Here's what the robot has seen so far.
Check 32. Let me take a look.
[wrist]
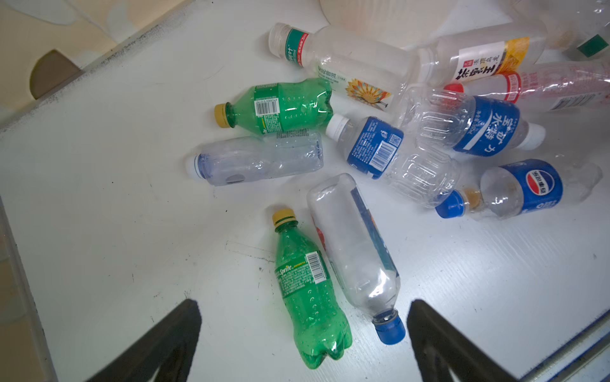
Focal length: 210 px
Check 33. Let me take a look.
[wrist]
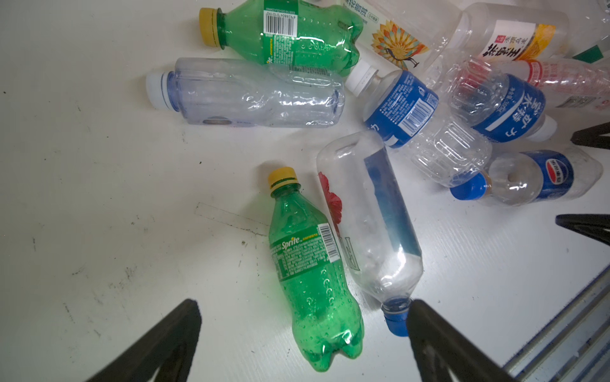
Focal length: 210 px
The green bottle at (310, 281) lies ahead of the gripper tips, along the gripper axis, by 6.0 cm.
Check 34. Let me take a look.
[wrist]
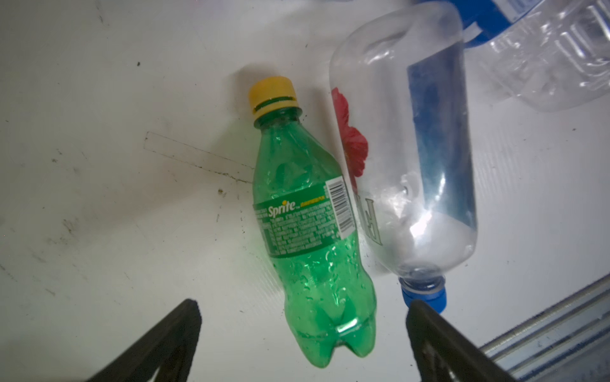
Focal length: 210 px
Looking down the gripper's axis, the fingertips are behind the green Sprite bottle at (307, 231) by 3.0 cm.
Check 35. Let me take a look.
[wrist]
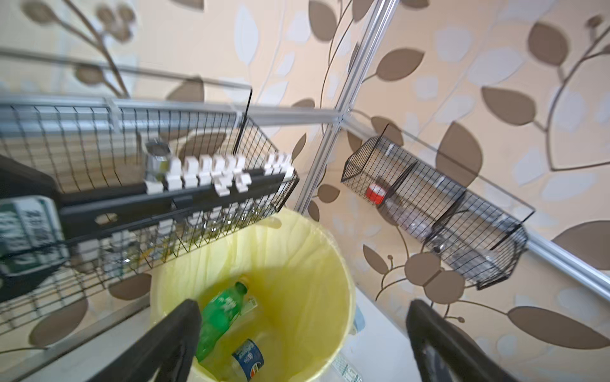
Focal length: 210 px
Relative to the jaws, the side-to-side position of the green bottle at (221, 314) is 15.7 cm left.
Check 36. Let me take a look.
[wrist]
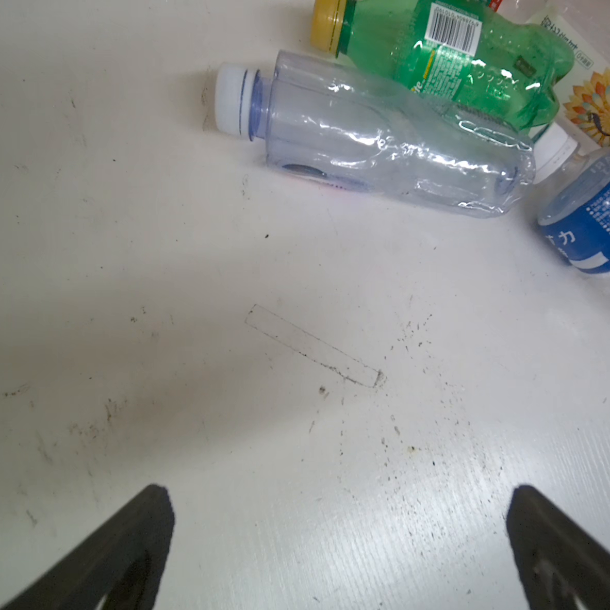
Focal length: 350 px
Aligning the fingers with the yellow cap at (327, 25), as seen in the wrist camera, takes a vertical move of 13.5 cm up.
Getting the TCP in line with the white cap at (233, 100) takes 5.3 cm left and 9.8 cm up.
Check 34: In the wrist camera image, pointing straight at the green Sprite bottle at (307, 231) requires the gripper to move up.
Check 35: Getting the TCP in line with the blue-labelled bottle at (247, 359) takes 11.0 cm left and 37.6 cm down.
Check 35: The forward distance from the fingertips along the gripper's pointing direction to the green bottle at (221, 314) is 20.9 cm.
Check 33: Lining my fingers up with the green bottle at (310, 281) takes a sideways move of 0.6 cm right.
